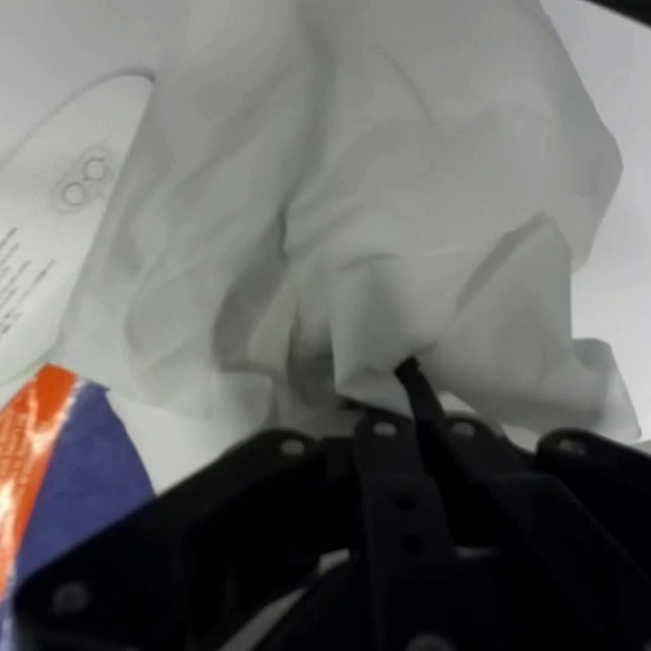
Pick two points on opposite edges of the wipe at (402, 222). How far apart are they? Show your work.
True span ≈ 11.6 cm
Opposite edges: (101, 222), (599, 222)
Span in the image = 599 - 101 = 498 px
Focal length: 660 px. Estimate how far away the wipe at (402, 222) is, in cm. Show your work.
Depth = focal length × true span / span in the image = 660 × 11.6 / 498 = 15.4 cm
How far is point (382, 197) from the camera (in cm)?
15.0
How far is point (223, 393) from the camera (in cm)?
15.5
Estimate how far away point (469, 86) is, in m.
0.150
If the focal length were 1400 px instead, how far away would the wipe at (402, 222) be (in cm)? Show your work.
Depth = focal length × true span / span in the image = 1400 × 11.6 / 498 = 32.6 cm
